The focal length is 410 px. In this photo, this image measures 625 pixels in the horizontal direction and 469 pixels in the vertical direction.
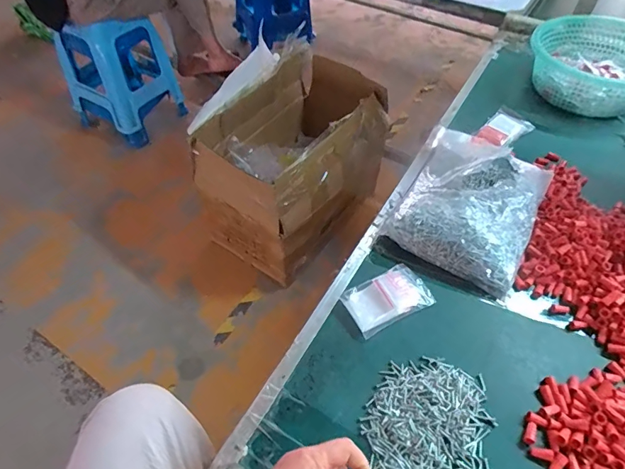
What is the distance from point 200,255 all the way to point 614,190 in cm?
125.6

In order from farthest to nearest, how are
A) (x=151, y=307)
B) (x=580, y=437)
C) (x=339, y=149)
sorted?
(x=151, y=307)
(x=339, y=149)
(x=580, y=437)

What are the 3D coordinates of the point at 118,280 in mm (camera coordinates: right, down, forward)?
(-708, 170, 1504)

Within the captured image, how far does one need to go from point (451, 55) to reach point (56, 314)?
2385mm

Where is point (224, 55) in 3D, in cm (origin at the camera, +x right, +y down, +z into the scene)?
(-41.5, -84.9, 195.5)

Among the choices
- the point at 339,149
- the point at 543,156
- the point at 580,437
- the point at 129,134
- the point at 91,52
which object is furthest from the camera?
the point at 129,134

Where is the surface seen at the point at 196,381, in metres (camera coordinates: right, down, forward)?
(-0.349, 0.443, 1.240)

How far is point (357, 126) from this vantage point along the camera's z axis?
4.442 ft

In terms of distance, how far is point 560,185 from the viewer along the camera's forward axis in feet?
2.28

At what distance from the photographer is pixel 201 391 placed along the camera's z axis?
4.017 feet

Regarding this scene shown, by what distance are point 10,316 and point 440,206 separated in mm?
1509

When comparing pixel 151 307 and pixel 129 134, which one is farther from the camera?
pixel 129 134

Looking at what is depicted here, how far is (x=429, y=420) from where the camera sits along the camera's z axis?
0.47 meters

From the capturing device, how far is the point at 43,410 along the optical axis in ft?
4.42

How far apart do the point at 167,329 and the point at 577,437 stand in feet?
4.15

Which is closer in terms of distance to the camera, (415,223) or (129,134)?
(415,223)

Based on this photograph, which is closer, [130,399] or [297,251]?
[130,399]

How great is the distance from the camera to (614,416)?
46.7cm

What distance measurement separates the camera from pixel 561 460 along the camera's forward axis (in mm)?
445

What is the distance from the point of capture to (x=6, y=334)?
52.43 inches

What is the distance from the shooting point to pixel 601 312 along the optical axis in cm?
54.8

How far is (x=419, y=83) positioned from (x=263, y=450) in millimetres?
2149

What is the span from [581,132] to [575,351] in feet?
1.62
